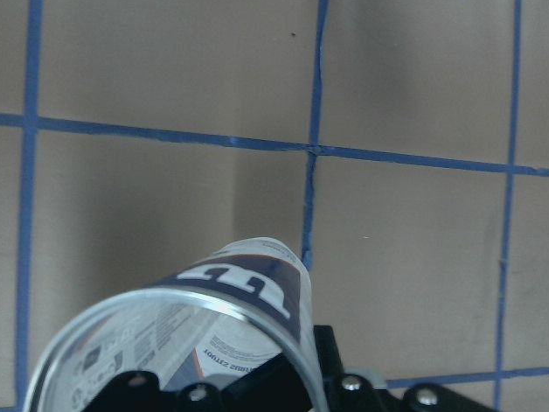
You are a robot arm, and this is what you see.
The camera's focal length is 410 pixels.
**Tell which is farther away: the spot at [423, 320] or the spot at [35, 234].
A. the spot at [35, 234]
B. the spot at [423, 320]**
B

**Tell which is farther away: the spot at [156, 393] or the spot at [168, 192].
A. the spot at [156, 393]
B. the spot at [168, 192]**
B

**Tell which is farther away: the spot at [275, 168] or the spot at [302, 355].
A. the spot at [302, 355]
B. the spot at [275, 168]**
B

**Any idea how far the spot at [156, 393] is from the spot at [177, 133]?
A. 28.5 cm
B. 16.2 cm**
A

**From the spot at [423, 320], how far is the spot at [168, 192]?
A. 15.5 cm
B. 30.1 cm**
B

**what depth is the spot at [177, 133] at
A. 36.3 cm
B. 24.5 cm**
A

